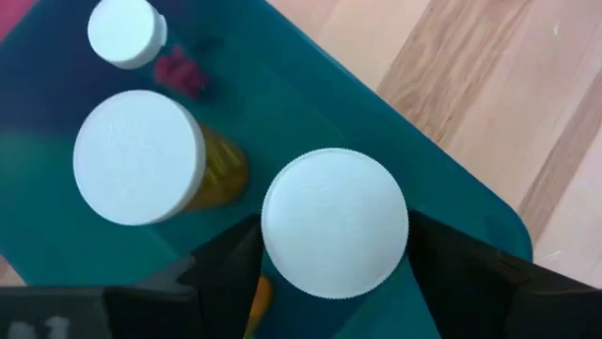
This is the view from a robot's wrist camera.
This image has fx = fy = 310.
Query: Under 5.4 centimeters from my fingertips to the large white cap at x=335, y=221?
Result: yes
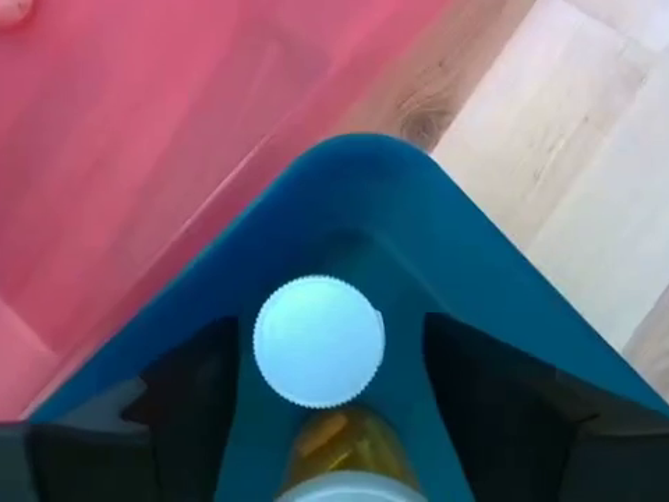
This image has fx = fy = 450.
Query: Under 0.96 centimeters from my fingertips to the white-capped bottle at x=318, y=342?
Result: no
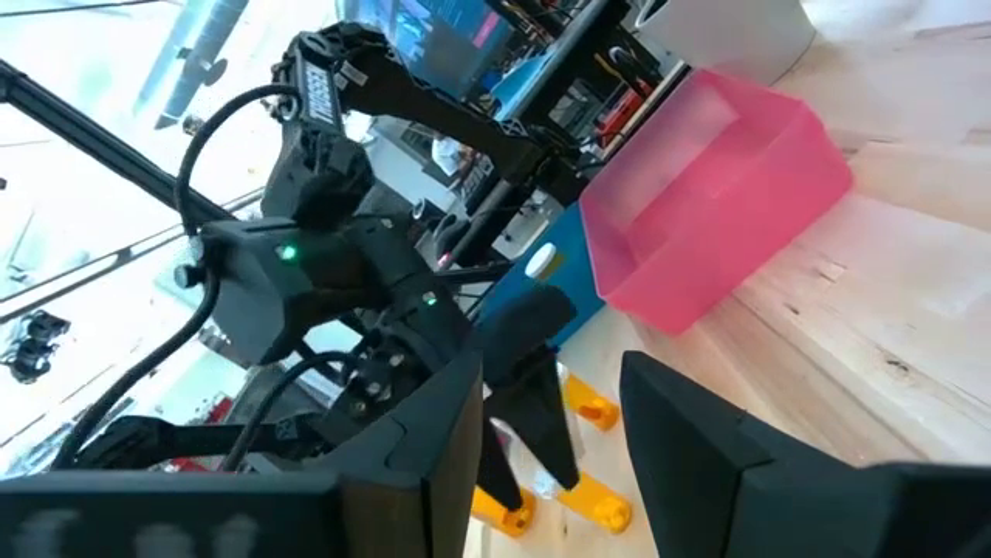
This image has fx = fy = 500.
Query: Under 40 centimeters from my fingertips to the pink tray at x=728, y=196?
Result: yes
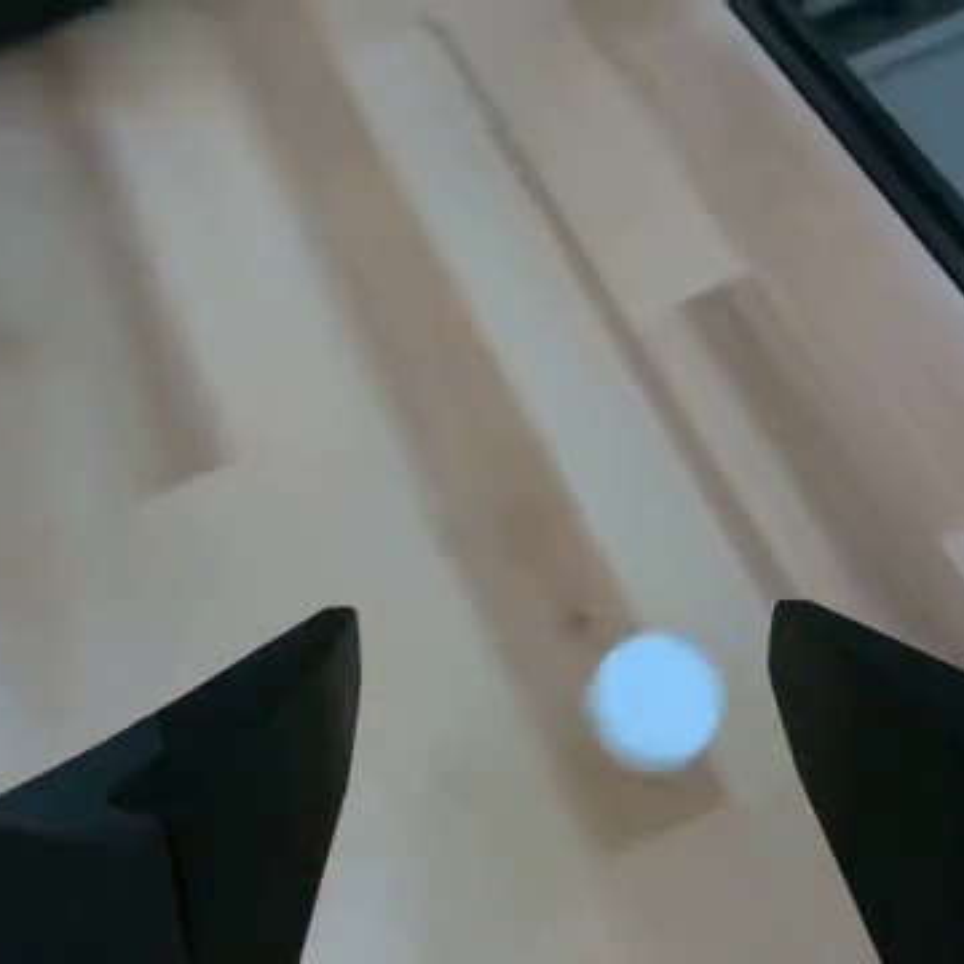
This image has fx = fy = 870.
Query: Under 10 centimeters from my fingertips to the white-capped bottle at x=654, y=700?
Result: yes
